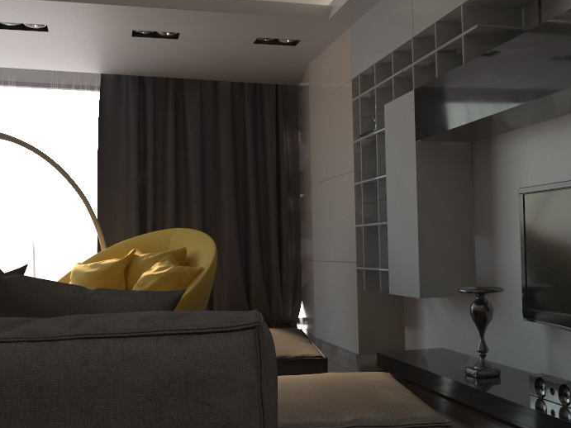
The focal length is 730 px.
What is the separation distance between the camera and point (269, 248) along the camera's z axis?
7.59 meters

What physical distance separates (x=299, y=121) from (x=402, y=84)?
2887 mm

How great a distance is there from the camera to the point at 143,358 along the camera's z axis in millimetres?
1455

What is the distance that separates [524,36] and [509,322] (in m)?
1.67

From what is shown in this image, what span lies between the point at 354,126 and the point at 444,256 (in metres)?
1.51

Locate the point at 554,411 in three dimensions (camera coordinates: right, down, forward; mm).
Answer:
(1131, 831, 2999)

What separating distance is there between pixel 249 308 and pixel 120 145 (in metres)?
2.12

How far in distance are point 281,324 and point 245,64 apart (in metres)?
2.80

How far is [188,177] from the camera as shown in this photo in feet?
24.0

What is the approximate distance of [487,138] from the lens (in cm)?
435

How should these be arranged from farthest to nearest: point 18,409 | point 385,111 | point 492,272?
point 385,111 → point 492,272 → point 18,409

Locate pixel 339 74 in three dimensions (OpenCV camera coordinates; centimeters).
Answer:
(43, -112, 585)

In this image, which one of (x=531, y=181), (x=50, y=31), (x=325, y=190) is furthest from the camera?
(x=325, y=190)

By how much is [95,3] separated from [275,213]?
3143 mm

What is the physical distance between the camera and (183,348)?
1467 mm

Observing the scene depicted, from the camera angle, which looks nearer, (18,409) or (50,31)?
(18,409)

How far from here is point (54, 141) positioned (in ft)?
23.6

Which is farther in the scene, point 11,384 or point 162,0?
point 162,0

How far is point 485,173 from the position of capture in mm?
4367

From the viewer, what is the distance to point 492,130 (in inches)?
159

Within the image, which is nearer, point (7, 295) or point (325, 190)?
point (7, 295)

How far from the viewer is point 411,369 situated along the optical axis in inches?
168

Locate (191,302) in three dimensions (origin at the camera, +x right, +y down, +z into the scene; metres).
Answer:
(-0.63, 0.60, 4.91)
